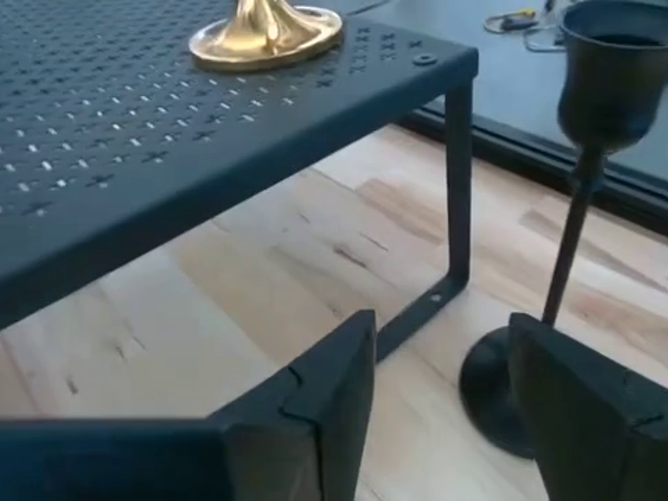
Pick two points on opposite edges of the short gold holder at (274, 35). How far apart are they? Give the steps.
Physical size ~ 5.9 cm
Opposite edges: (192, 36), (340, 36)
Size in the image = 340 - 192 = 148 px
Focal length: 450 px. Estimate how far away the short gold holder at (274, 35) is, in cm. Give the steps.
Depth = focal length * physical size / size in the image = 450 * 5.9 / 148 = 17.9 cm
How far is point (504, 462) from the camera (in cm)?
19.1
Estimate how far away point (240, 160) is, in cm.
12.1
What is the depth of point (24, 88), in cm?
16.5
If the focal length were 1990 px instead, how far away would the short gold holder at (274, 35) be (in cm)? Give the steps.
Depth = focal length * physical size / size in the image = 1990 * 5.9 / 148 = 79.3 cm
